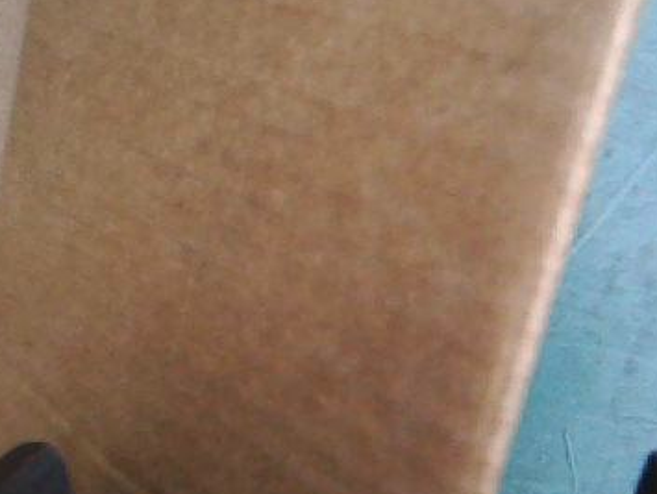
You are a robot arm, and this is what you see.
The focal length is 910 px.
Quick check: how far is the surface at x=633, y=139 from the surface at x=576, y=245? Use a full sentence.
Between the surface at x=633, y=139 and the surface at x=576, y=245, the distance is 2.5 cm.

Find the depth of the surface at x=576, y=245. Use a full sentence.
Looking through the camera, the surface at x=576, y=245 is about 19.1 cm away.

How much extra distance from the camera does the surface at x=633, y=139 have compared with the surface at x=74, y=469? Use a full sentence.
The additional distance from the camera to the surface at x=633, y=139, beyond the surface at x=74, y=469, is 5.2 cm.

The surface at x=643, y=195 — depth? Use a full sentence.
The depth of the surface at x=643, y=195 is 19.0 cm.

how far away is the surface at x=626, y=293 from the camera in this shot
Use a full sentence.
As far as I can tell, the surface at x=626, y=293 is 19.1 cm from the camera.

